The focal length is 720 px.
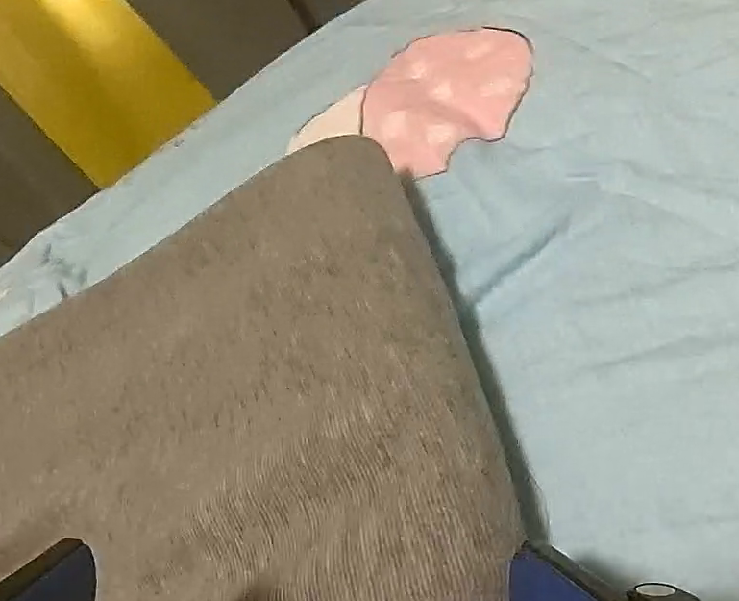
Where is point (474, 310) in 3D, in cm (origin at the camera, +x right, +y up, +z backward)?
(3.3, -0.3, -22.2)

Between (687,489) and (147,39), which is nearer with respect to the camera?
(687,489)

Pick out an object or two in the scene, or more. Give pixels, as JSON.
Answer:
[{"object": "grey knit pants", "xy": [213, 402]}]

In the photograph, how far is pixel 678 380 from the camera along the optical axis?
172 mm

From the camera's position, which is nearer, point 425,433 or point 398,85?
point 425,433

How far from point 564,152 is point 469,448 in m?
0.143

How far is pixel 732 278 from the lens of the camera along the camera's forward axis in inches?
7.25

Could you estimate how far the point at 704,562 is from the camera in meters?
0.137

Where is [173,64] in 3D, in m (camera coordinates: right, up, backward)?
(-0.298, 0.376, -1.053)

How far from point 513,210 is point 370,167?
0.053m

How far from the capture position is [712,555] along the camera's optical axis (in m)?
0.138

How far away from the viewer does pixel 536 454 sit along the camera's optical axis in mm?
179

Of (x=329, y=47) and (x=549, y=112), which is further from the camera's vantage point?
(x=329, y=47)

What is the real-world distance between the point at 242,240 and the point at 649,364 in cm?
13.2

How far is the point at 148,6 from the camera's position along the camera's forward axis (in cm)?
99.0

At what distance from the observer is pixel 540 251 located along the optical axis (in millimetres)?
228

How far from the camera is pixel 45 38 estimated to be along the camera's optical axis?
0.997 metres

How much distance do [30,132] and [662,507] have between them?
1.172 m
